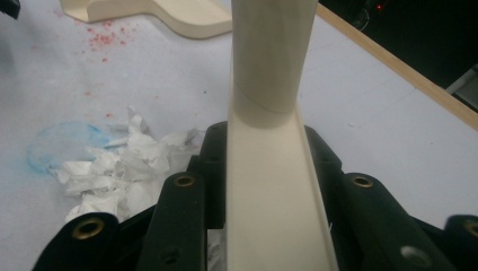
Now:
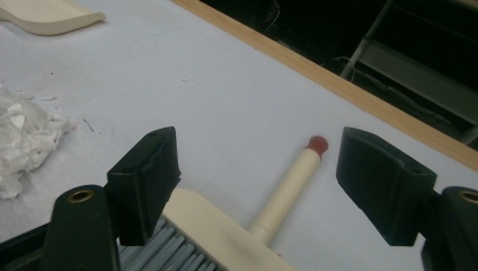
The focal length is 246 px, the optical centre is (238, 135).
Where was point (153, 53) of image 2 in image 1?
[306, 78]
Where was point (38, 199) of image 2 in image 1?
out of view
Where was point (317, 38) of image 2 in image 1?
[406, 58]
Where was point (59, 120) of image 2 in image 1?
hidden
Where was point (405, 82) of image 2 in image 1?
out of view
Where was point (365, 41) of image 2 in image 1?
[472, 72]
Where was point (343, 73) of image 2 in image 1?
hidden
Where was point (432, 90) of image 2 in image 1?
out of view
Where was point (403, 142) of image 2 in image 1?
out of view
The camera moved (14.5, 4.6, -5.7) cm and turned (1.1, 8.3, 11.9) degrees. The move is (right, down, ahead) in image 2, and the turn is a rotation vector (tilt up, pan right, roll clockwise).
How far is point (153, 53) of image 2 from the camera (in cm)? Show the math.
Match in image 1: (306, 78)
Lens distortion: small
With the camera's turn undone = (306, 78) rotated by (-1.1, -8.3, -11.9) degrees = (257, 76)
Shift in x = 257 - 153 = 104 px
Pixels from centre = 257 - 238 = 19 px
Depth = (focal length * move right - pixels from centre * move ahead) / shift = (246 * 14.5 - 19 * (-5.7)) / 104 = (3567 - (-108.3)) / 104 = 3675.3 / 104 = 35.3 cm
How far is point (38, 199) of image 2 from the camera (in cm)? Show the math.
Match in image 1: out of view, so can't triangulate
Estimated depth ~ 18.7 cm
